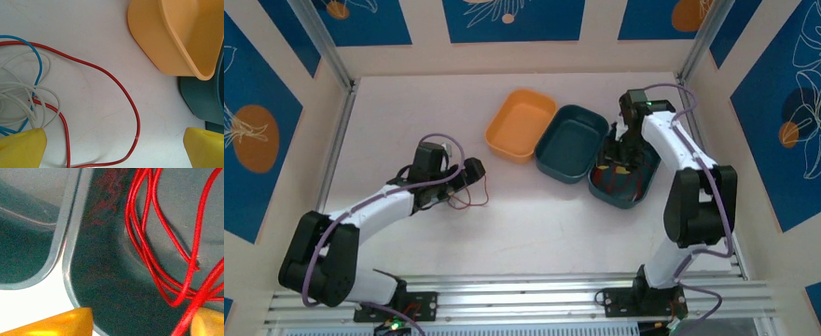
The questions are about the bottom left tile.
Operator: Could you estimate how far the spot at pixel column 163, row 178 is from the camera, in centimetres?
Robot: About 15.1 centimetres.
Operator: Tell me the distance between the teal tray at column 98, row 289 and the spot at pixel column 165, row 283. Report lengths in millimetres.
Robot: About 58 millimetres.
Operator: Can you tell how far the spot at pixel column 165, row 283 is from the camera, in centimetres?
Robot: About 18.7 centimetres.
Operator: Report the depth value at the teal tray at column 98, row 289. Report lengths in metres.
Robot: About 0.159 metres.
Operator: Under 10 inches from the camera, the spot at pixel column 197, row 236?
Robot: Yes.
